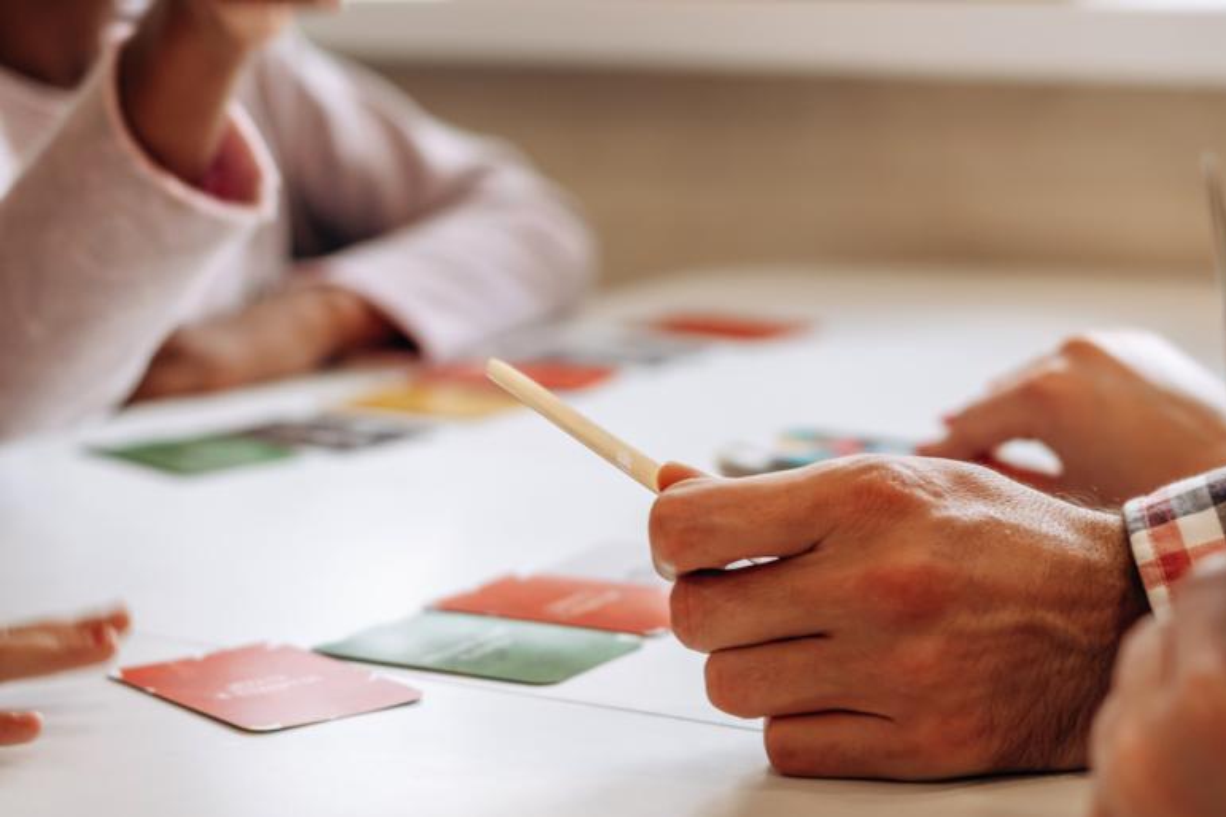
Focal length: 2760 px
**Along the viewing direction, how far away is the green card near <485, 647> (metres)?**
0.813

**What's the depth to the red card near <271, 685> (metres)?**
0.783

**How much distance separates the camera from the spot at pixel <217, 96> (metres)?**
0.964

